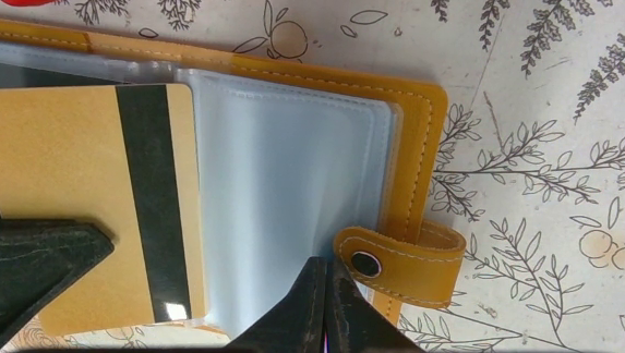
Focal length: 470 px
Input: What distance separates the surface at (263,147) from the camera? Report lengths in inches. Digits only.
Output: 5.3
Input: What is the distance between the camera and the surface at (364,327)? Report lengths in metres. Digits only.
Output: 0.088
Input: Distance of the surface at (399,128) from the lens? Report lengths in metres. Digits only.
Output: 0.126
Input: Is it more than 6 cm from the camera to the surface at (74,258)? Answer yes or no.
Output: yes
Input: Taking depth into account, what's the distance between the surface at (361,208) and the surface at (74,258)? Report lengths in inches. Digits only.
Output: 3.4
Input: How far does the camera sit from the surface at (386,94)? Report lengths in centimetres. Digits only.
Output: 12.6
